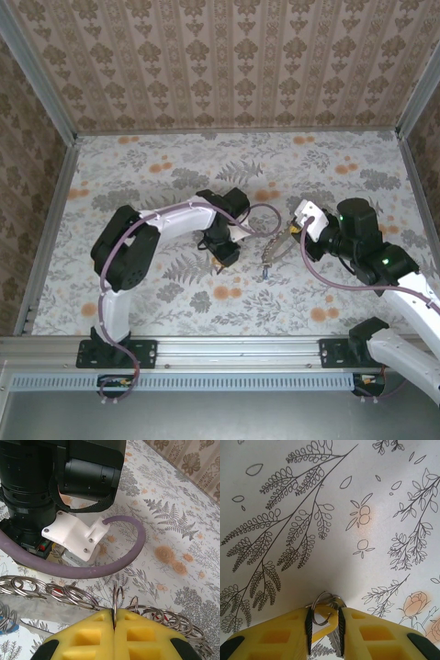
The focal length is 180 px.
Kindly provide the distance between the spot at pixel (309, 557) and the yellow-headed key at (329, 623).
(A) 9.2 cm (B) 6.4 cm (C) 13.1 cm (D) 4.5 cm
D
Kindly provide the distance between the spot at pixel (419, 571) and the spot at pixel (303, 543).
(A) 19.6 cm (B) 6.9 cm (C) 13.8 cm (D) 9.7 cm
B
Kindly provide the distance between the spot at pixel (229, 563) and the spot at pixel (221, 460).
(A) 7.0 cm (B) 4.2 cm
B
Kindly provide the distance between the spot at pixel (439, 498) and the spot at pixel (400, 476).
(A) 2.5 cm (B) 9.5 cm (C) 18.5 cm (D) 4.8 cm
A
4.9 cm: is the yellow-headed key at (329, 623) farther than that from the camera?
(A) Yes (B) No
A
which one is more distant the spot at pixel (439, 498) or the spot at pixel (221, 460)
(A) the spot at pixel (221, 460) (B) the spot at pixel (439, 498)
B
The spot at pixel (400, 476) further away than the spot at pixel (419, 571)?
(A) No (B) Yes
A
